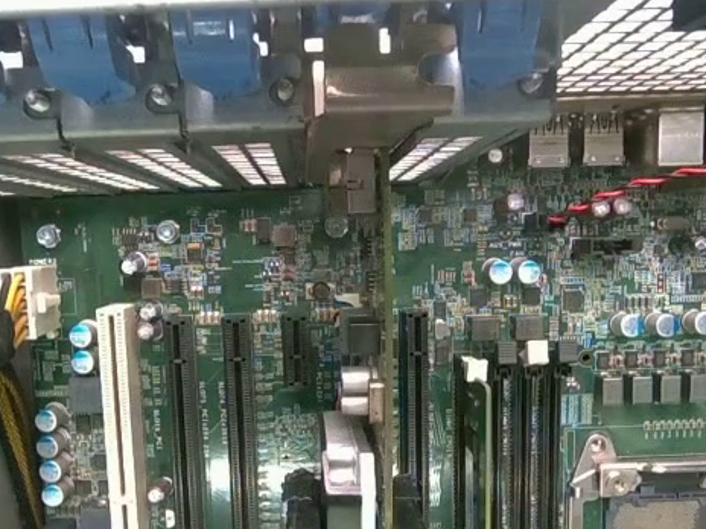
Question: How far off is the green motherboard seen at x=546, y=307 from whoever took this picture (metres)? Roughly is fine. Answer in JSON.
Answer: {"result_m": 0.22}

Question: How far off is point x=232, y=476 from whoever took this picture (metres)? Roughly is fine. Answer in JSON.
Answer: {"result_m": 0.21}

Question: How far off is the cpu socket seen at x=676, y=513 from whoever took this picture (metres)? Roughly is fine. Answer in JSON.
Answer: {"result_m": 0.22}

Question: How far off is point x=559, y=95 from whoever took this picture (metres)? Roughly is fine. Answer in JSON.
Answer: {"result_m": 0.18}

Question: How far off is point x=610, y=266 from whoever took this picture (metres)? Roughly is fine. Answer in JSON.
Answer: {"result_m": 0.22}

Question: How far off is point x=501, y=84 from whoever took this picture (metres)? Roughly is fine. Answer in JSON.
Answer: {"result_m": 0.10}

